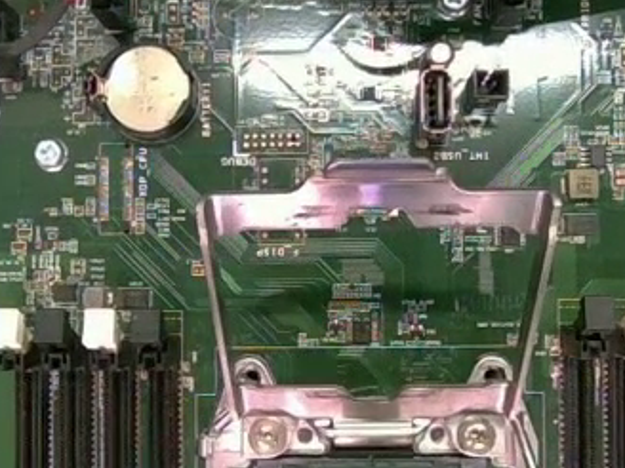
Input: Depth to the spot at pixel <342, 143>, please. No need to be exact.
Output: About 18 centimeters
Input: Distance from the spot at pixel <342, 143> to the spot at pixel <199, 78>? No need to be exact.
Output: About 4 centimeters
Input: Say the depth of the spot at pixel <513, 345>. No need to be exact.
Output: About 17 centimeters
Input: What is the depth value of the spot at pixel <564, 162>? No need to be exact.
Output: About 17 centimeters
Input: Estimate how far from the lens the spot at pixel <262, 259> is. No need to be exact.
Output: About 18 centimeters
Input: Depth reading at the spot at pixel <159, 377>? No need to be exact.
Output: About 17 centimeters
